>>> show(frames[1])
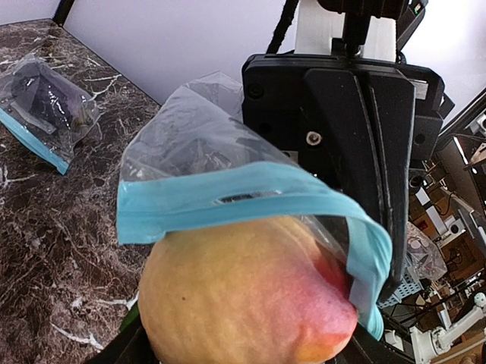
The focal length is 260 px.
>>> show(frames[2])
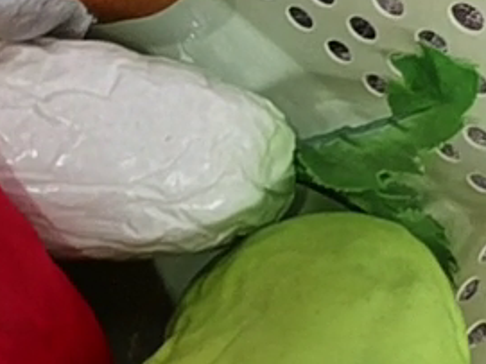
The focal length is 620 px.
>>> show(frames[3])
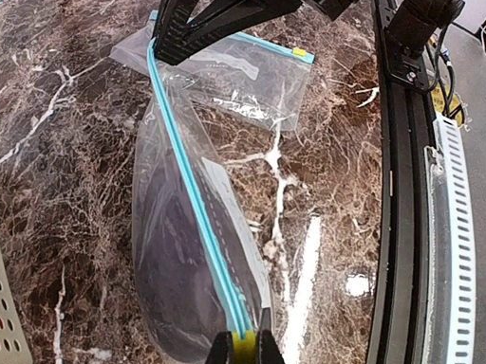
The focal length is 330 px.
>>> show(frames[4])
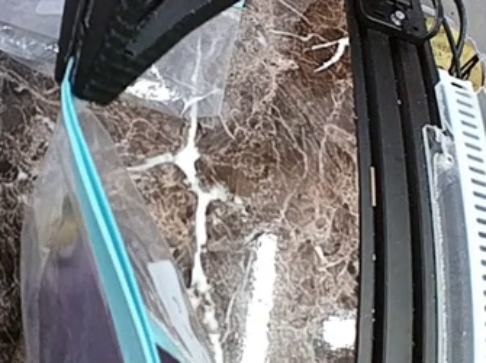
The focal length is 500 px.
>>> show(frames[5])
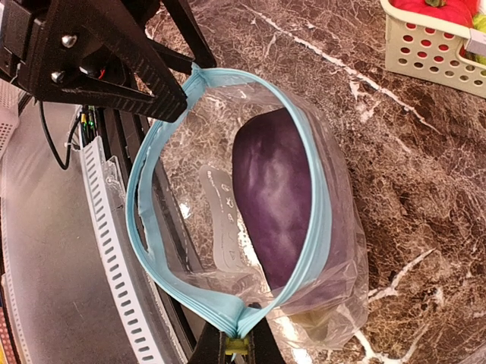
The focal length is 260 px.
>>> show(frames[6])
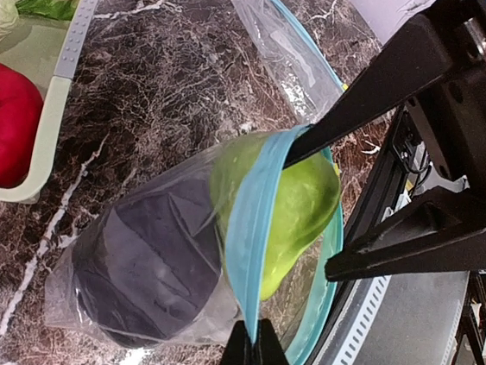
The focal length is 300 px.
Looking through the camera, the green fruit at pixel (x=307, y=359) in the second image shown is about 10 cm away.
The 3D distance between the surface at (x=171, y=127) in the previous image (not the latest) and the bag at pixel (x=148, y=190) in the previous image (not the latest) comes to 4 cm.
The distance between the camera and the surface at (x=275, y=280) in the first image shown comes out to 6 cm.
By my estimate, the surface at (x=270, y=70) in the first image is 10 cm from the camera.
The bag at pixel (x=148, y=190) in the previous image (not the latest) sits 14 cm from the camera.
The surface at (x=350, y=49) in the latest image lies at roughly 45 cm from the camera.
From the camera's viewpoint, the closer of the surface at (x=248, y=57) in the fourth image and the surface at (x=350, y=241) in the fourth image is the surface at (x=350, y=241) in the fourth image.
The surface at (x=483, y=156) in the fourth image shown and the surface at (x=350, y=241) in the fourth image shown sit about 16 cm from each other.
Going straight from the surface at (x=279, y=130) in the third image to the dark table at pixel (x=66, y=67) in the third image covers 23 cm.
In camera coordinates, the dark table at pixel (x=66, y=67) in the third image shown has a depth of 29 cm.
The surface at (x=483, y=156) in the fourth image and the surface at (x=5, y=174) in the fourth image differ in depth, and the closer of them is the surface at (x=5, y=174) in the fourth image.
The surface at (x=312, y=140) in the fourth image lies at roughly 32 cm from the camera.
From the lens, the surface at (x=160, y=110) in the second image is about 13 cm away.
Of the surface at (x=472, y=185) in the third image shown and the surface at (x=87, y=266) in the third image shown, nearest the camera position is the surface at (x=87, y=266) in the third image shown.
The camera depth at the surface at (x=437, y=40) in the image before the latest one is 13 cm.
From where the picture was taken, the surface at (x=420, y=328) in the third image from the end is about 28 cm away.
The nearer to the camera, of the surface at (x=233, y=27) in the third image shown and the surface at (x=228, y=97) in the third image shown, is the surface at (x=233, y=27) in the third image shown.
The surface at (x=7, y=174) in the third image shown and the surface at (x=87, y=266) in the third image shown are 11 cm apart.
